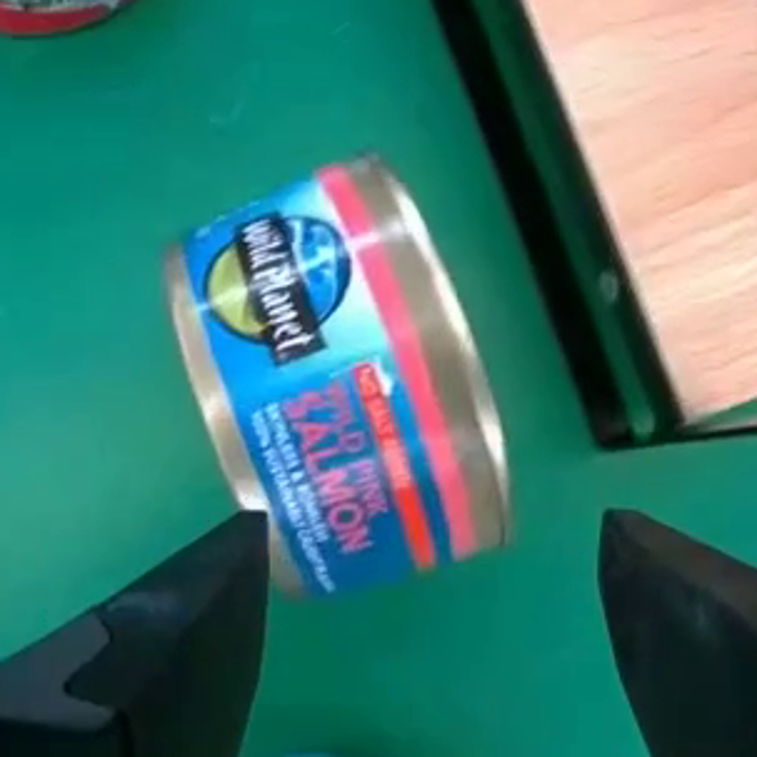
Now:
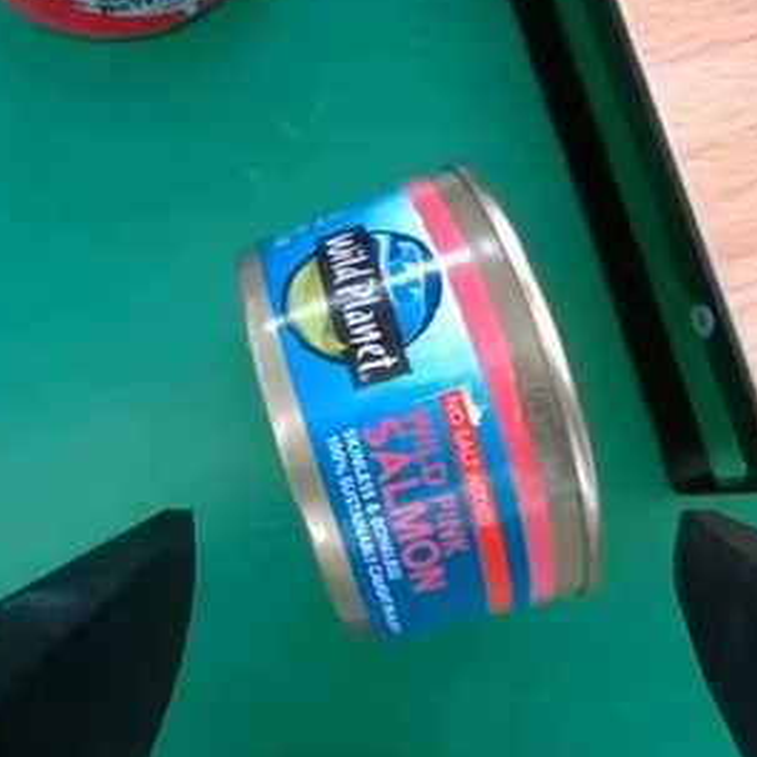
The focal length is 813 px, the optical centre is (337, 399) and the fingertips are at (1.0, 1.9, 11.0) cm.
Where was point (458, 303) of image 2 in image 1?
[367, 282]
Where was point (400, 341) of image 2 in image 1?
[315, 319]
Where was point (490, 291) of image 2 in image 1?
[397, 270]
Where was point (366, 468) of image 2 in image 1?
[288, 439]
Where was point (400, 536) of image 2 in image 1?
[325, 501]
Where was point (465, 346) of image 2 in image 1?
[376, 321]
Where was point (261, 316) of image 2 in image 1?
[185, 302]
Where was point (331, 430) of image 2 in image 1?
[254, 406]
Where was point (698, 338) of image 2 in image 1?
[607, 303]
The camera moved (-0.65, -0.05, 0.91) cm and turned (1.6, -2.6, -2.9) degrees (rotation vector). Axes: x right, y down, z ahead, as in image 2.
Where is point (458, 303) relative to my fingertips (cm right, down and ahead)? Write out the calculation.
In image 1: (367, 282)
Lens distortion: small
Corrected for the turn = (367, 282) rotated by (-1.6, 2.6, 2.9) degrees = (409, 307)
Shift in x = 409 - 458 = -49 px
Pixels from centre = 409 - 337 = 72 px
Depth = (focal length * move right - pixels from centre * move ahead) / shift = (813 * (-0.65) - 72 * 0.91) / (-49) = (-528.45 - 65.52) / (-49) = -593.97 / (-49) = 12.1 cm
Right of the camera = (x - centre x) * depth / focal length = (458 - 337) * 12.1 / 813 = 1.8 cm
Down from the camera = (y - centre y) * depth / focal length = (303 - 399) * 12.1 / 813 = -1.4 cm
From the fingertips = (right, down, depth) - fingertips = (1.8, -1.4, 12.1) - (1.0, 1.9, 11.0) = (0.8, -3.3, 1.1) cm
If I closed now, would that point be between the fingertips? no
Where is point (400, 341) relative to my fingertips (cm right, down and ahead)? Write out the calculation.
In image 1: (315, 319)
Lens distortion: small
Corrected for the turn = (315, 319) rotated by (-1.6, 2.6, 2.9) degrees = (355, 342)
Shift in x = 355 - 400 = -45 px
Pixels from centre = 355 - 337 = 18 px
Depth = (focal length * move right - pixels from centre * move ahead) / shift = (813 * (-0.65) - 18 * 0.91) / (-45) = (-528.45 - 16.38) / (-45) = -544.83 / (-45) = 12.1 cm
Right of the camera = (x - centre x) * depth / focal length = (400 - 337) * 12.1 / 813 = 0.9 cm
Down from the camera = (y - centre y) * depth / focal length = (341 - 399) * 12.1 / 813 = -0.9 cm
From the fingertips = (right, down, depth) - fingertips = (0.9, -0.9, 12.1) - (1.0, 1.9, 11.0) = (-0.1, -2.8, 1.1) cm
If I closed now, would that point be between the fingertips? no
